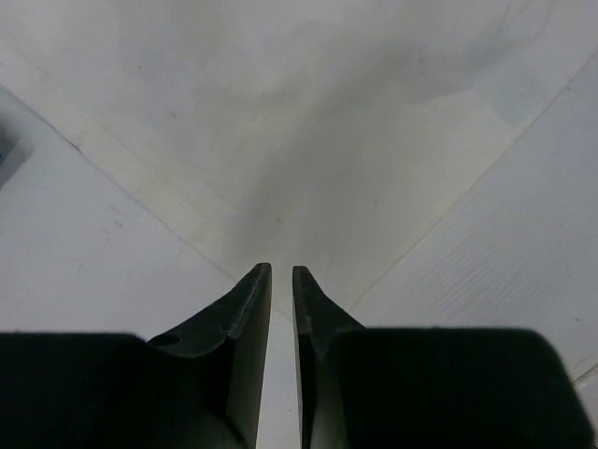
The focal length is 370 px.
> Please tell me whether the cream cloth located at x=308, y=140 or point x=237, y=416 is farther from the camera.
the cream cloth located at x=308, y=140
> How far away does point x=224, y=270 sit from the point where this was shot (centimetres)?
24.1 cm
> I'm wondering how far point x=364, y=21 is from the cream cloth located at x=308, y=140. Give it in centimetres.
6.9 cm
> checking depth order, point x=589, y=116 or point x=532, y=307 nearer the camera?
point x=589, y=116
